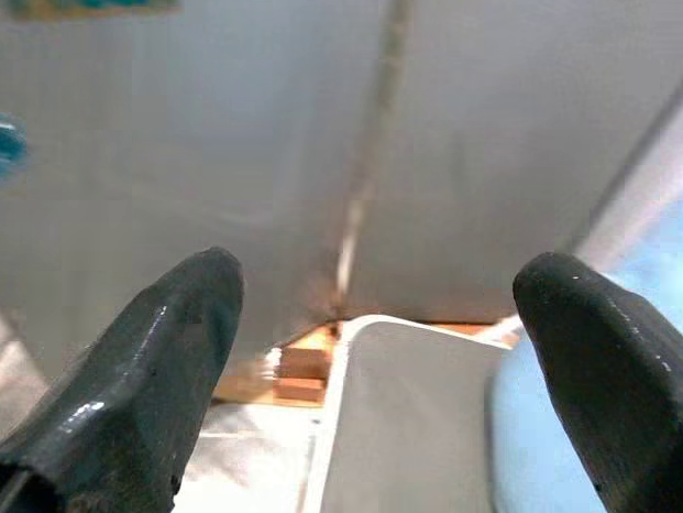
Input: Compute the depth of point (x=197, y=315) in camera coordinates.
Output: 7.7 cm
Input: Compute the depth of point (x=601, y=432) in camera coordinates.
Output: 7.4 cm
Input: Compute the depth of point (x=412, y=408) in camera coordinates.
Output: 54.5 cm
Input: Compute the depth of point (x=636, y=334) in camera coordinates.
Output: 6.7 cm
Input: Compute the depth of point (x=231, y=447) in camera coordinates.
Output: 88.8 cm
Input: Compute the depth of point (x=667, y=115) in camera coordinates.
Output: 63.9 cm
